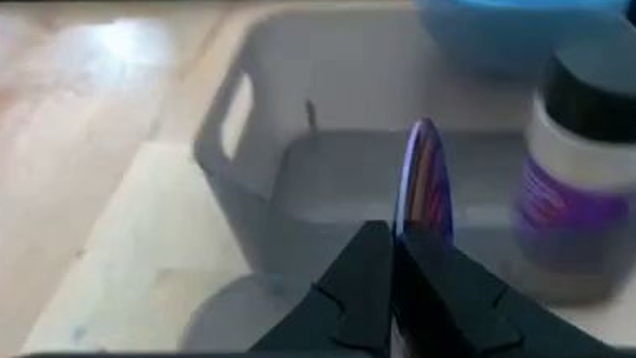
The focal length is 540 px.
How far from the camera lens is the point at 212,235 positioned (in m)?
0.287

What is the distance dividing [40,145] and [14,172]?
0.026 metres

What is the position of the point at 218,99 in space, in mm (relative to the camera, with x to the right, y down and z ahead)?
(-44, -36, 242)

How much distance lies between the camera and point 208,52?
0.430 meters

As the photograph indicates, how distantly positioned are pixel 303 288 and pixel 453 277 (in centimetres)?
17.7

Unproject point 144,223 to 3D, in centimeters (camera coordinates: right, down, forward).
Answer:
(-9.5, 2.4, 29.8)

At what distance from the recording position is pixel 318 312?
68 millimetres

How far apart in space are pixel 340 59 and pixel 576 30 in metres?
0.135

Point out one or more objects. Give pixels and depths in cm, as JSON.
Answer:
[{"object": "grey bin", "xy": [262, 130], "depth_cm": 29.5}]

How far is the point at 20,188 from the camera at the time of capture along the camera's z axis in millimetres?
329

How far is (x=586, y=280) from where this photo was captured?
220mm

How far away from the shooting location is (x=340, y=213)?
0.291 m

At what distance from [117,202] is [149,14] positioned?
0.801 feet

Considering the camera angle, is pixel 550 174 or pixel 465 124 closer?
pixel 550 174

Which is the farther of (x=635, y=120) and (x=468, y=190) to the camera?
(x=468, y=190)

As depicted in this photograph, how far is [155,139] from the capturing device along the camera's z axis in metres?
0.354

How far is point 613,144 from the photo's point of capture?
17.3cm

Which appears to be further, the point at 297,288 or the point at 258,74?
the point at 258,74
